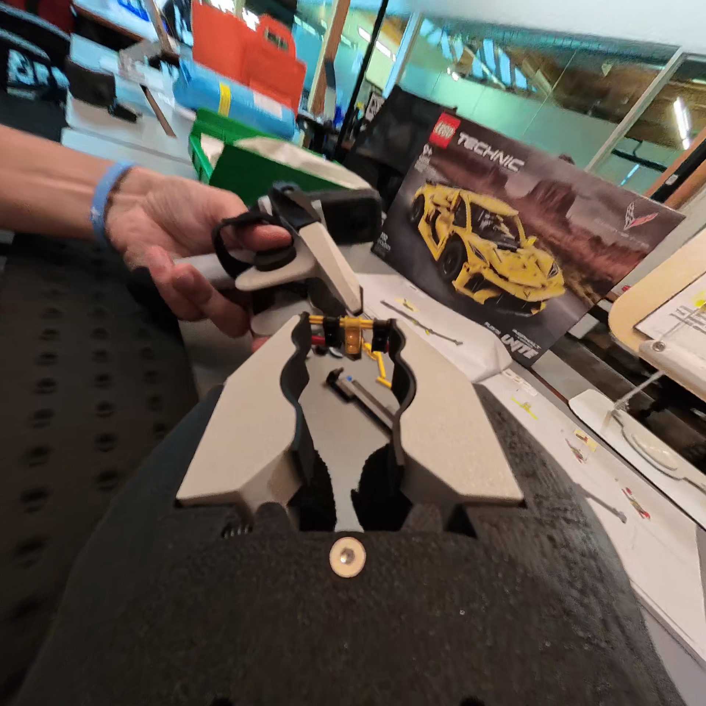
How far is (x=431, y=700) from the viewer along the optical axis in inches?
1.44

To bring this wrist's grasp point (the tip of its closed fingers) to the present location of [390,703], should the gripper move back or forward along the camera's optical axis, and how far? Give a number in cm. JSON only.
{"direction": "back", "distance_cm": 11.6}

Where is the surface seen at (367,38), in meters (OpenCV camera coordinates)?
(0.231, -5.122, 4.828)

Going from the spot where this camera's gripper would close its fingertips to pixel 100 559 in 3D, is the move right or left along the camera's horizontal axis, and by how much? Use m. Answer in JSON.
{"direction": "left", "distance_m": 0.044}

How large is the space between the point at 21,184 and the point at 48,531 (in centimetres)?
22.1

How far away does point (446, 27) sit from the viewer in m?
4.339

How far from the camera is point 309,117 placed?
4.540 ft

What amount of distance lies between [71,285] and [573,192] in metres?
0.577

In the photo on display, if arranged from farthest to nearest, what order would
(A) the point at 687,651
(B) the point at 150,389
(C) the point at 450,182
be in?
(C) the point at 450,182 > (A) the point at 687,651 > (B) the point at 150,389

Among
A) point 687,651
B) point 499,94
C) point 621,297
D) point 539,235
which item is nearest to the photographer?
point 687,651

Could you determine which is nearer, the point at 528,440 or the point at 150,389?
the point at 528,440

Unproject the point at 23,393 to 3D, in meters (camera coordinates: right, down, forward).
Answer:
(-0.171, 0.021, 0.154)

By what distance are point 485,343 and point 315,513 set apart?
1.175 feet

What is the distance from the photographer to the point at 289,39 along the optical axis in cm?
108.2

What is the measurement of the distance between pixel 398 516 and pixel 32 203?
32.4 centimetres

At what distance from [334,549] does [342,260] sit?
0.135 m

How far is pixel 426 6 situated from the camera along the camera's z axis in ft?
14.020

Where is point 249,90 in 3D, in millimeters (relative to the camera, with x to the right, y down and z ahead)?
(-346, -874, 987)

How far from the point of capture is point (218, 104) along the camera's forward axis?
934mm

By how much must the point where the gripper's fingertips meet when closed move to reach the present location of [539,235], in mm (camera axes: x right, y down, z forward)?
(282, -162, 293)

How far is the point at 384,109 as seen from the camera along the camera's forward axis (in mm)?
1462

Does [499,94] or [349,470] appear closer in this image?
[349,470]

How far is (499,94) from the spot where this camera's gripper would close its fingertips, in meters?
5.458

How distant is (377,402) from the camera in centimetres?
27.9

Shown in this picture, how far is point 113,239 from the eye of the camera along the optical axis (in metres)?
0.206

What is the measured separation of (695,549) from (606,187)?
0.433m

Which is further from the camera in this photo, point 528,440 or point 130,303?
point 130,303
